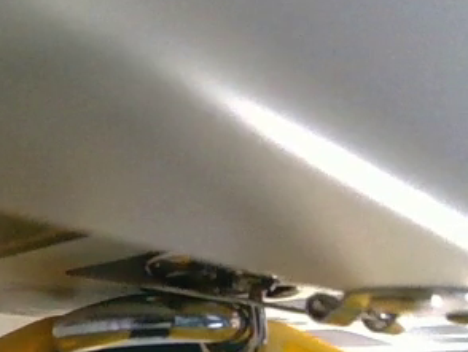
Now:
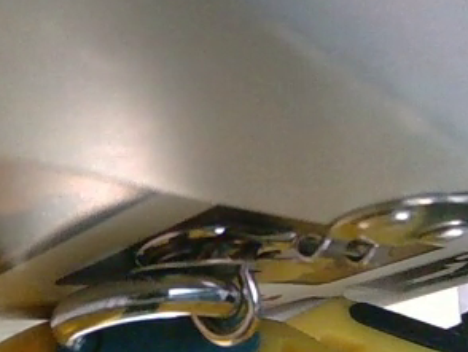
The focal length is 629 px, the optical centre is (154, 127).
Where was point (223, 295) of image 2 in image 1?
moved
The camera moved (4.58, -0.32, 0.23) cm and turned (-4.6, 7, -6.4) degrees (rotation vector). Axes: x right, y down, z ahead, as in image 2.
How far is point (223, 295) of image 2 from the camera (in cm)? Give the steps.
In image 1: it moved, so can't triangulate
Estimated depth ≈ 7.6 cm
